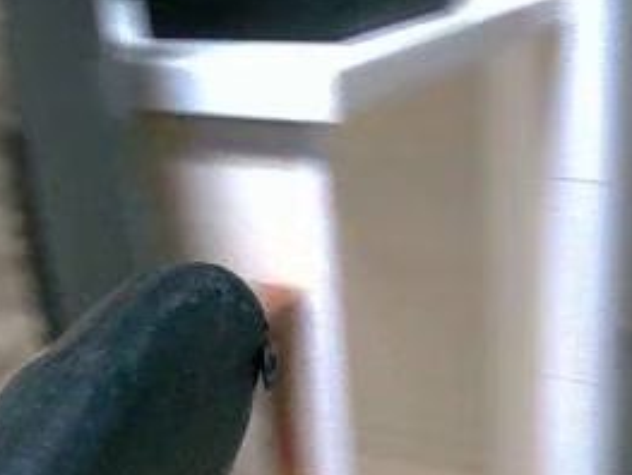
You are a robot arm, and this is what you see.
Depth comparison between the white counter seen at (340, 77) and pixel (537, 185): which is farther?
pixel (537, 185)
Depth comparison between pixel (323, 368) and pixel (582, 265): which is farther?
pixel (582, 265)
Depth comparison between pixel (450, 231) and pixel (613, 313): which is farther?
pixel (613, 313)
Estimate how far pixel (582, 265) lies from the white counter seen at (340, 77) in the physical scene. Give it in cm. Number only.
51.8
